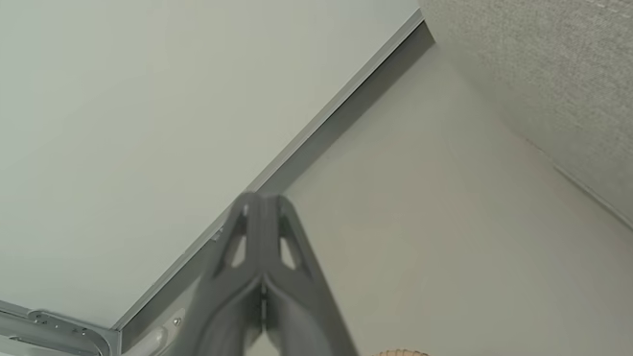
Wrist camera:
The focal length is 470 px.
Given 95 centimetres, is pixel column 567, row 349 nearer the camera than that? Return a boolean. true
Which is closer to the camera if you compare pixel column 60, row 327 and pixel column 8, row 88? pixel column 8, row 88
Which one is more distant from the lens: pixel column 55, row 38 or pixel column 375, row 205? pixel column 375, row 205
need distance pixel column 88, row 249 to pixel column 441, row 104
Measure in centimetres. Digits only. 61.2
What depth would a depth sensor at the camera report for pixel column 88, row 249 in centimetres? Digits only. 76.4
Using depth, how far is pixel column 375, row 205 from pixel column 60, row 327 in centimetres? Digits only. 63.4
